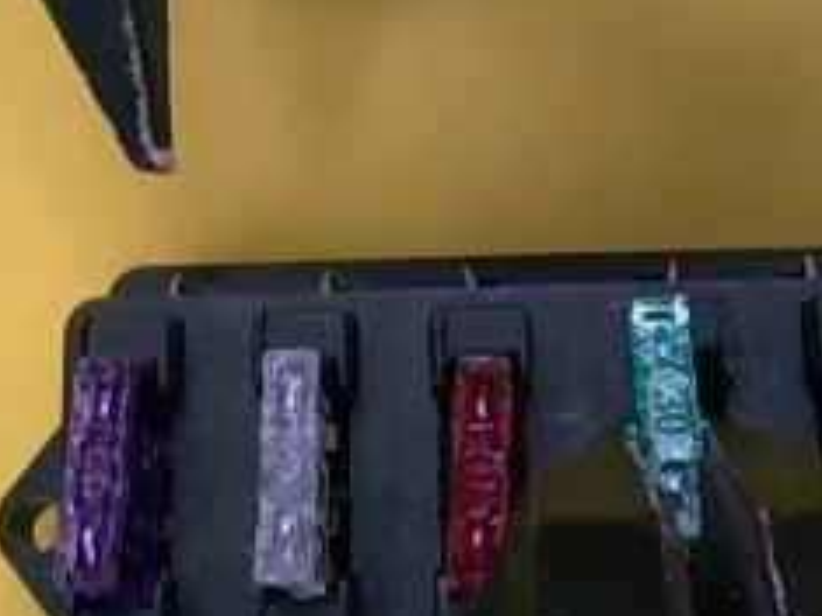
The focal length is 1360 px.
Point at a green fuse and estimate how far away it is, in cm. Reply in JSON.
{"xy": [669, 425], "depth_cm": 10.5}
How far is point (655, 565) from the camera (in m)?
0.07
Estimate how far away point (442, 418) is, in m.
0.12
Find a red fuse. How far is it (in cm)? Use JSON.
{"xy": [484, 393], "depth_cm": 11.3}
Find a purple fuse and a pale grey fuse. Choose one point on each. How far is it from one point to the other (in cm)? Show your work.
Purple fuse: at (117, 435), depth ≈ 11.0 cm
Pale grey fuse: at (295, 481), depth ≈ 10.9 cm
Offset across the image ≈ 1.5 cm
Depth offset = 11.0 - 10.9 = 0.1 cm
Total distance = √(offset across the image² + depth offset²) = √(1.5² + 0.1²) = 1.5 cm
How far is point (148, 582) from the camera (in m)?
0.11
